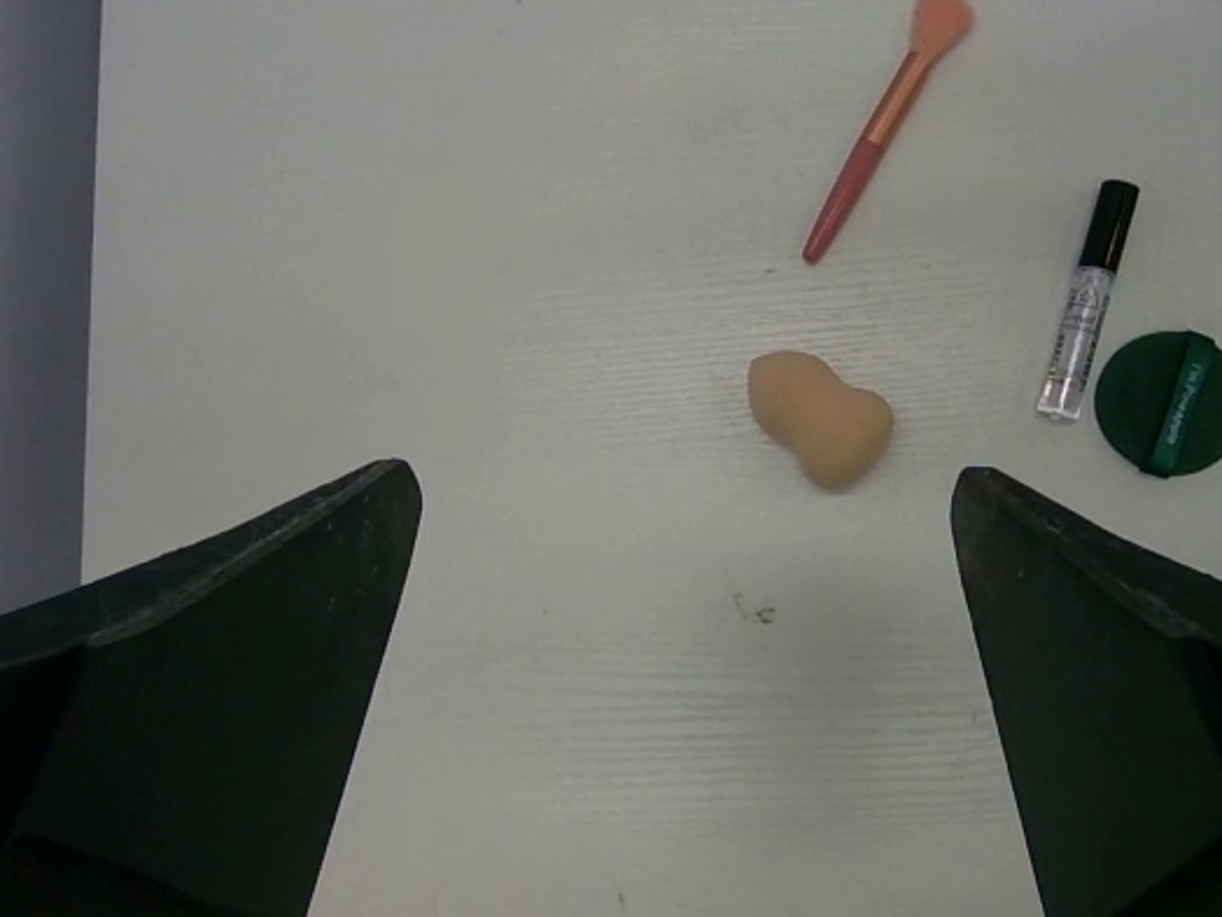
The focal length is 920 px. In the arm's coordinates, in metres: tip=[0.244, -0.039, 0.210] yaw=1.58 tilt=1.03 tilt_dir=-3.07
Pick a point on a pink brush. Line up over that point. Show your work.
Pink brush: pixel (887, 122)
Where the gripper would land: (758, 496)
Error right in the picture ≈ 0.049 m
Error up in the picture ≈ 0.142 m
Picture right, in the arm's axes = (cos(yaw), sin(yaw)) = (cos(1.58), sin(1.58)) = (-0.009, 1.000)
Picture up, in the arm's axes = (-sin(yaw), cos(yaw)) = (-1.000, -0.009)
Move = error right · picture right + error up · picture up = 0.049 · (-0.009, 1.000) + 0.142 · (-1.000, -0.009) = (-0.142, 0.048) m
Target = tip + move = (0.244, -0.039) + (-0.142, 0.048) = (0.102, 0.009) m
Distance to move = √((-0.142)² + 0.048²) = 0.150 m
Lined up before moving (within 0.02 m)? 0.150 ≥ 0.02, so no
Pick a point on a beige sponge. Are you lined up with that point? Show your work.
Beige sponge: pixel (819, 418)
Where the gripper would land: (758, 496)
Error right in the picture ≈ 0.023 m
Error up in the picture ≈ 0.027 m
Picture right, in the arm's axes = (cos(yaw), sin(yaw)) = (cos(1.58), sin(1.58)) = (-0.009, 1.000)
Picture up, in the arm's axes = (-sin(yaw), cos(yaw)) = (-1.000, -0.009)
Move = error right · picture right + error up · picture up = 0.023 · (-0.009, 1.000) + 0.027 · (-1.000, -0.009) = (-0.027, 0.023) m
Target = tip + move = (0.244, -0.039) + (-0.027, 0.023) = (0.217, -0.016) m
Distance to move = √((-0.027)² + 0.023²) = 0.035 m
Lined up (within 0.02 m)? 0.035 ≥ 0.02, so no
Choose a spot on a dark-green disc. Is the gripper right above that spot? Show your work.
Dark-green disc: pixel (1169, 402)
Where the gripper would land: (758, 496)
Error right in the picture ≈ 0.146 m
Error up in the picture ≈ 0.034 m
Picture right, in the arm's axes = (cos(yaw), sin(yaw)) = (cos(1.58), sin(1.58)) = (-0.009, 1.000)
Picture up, in the arm's axes = (-sin(yaw), cos(yaw)) = (-1.000, -0.009)
Move = error right · picture right + error up · picture up = 0.146 · (-0.009, 1.000) + 0.034 · (-1.000, -0.009) = (-0.035, 0.146) m
Target = tip + move = (0.244, -0.039) + (-0.035, 0.146) = (0.209, 0.107) m
Distance to move = √((-0.035)² + 0.146²) = 0.150 m
Lined up (within 0.02 m)? 0.150 ≥ 0.02, so no
